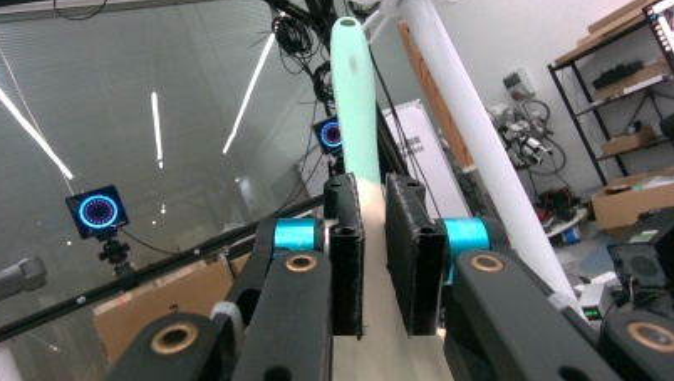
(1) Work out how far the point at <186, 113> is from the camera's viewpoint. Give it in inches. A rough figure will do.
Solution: Depth: 114 in.
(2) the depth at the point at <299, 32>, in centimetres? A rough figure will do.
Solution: I'd say 156 cm.
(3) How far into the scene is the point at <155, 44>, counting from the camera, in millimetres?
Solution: About 2905 mm.
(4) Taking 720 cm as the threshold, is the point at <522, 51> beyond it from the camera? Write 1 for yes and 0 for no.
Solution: 0
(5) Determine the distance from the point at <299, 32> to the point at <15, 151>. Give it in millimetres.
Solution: Around 2231 mm.
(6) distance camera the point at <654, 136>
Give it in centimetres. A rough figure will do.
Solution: Approximately 245 cm.
